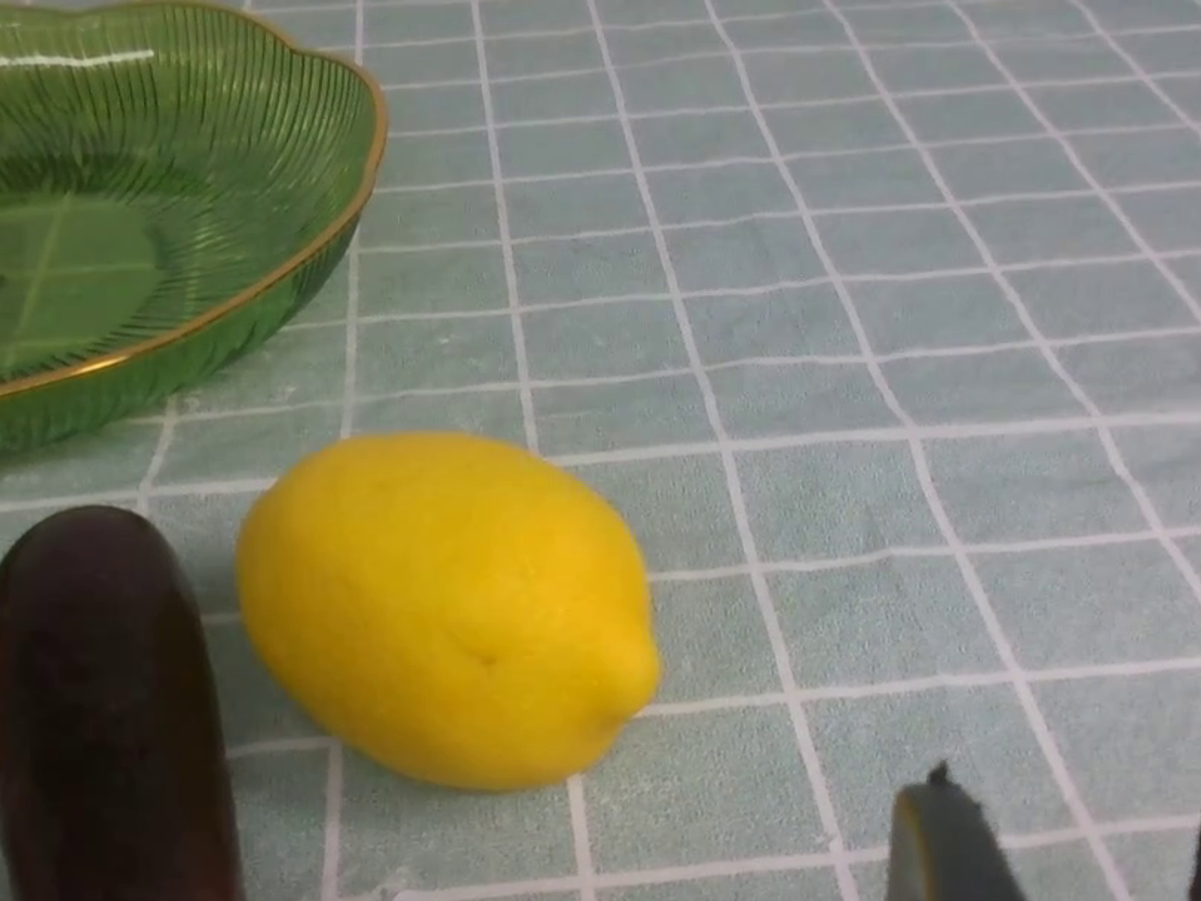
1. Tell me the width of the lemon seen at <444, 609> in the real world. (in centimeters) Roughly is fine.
That'd be about 8 cm.
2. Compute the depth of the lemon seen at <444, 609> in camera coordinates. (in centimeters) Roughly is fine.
Roughly 23 cm from the viewpoint.
